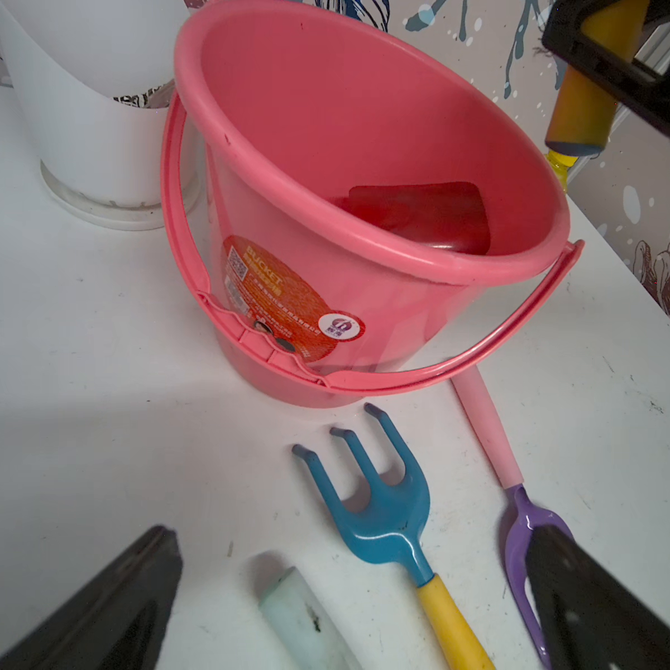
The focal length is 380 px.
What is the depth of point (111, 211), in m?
0.297
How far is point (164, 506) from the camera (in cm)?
21.8
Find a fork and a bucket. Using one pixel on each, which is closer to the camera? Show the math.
Fork: at (382, 531), depth ≈ 23.3 cm
Bucket: at (322, 110), depth ≈ 27.0 cm
Comparison: 23.3 < 27.0
Closer: fork
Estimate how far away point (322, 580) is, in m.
0.226
